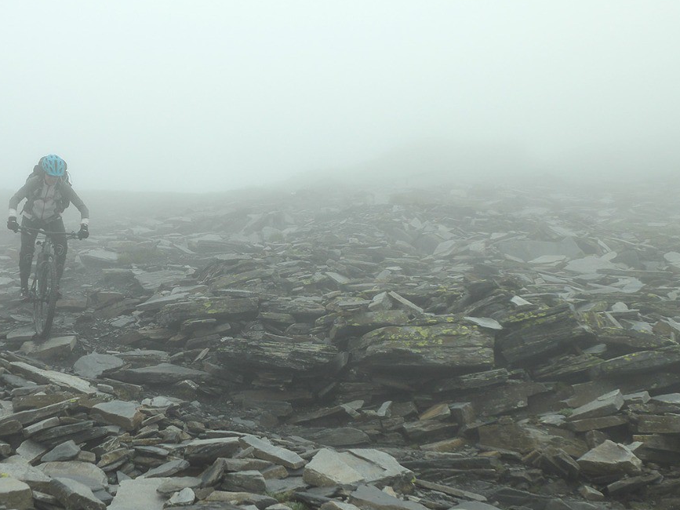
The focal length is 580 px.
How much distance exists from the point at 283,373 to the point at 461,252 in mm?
11129

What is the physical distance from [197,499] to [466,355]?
5.16 meters

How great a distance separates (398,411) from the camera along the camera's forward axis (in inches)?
347

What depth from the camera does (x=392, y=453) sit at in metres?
7.65

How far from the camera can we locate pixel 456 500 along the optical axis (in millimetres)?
6340

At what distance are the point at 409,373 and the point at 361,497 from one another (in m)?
4.07

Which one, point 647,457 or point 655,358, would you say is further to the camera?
point 655,358

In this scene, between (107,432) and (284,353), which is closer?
(107,432)

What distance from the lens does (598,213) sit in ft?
94.1

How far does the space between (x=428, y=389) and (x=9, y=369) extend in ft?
21.1

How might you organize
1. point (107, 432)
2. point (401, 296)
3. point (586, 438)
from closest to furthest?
point (107, 432), point (586, 438), point (401, 296)

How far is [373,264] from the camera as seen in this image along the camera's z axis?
16401 mm

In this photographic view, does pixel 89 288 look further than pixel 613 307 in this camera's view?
Yes

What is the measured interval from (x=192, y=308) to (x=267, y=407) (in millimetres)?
3163

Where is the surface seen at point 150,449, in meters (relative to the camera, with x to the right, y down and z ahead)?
(-2.10, 2.17, 6.18)

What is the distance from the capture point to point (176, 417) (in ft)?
26.0

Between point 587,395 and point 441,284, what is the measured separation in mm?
4690

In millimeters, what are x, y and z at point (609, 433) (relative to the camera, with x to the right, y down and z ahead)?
(3330, 2273, 8104)

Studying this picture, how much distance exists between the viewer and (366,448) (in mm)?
7862

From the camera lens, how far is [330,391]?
9.24 m

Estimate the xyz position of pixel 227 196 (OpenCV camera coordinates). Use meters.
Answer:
(-7.46, -3.80, 37.50)

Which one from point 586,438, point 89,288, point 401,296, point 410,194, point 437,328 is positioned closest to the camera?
point 586,438

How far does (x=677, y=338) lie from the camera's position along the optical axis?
1076 cm
